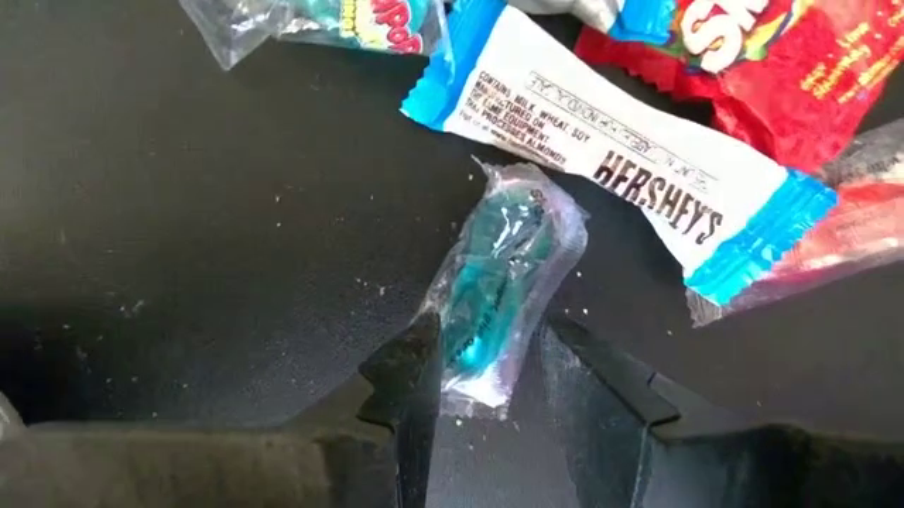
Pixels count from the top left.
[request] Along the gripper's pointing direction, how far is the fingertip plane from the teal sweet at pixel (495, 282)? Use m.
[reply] 0.006 m.
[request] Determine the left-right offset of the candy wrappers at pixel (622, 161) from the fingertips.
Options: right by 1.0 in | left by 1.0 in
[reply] right by 1.0 in
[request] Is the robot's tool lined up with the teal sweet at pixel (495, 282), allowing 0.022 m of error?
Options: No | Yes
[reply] Yes
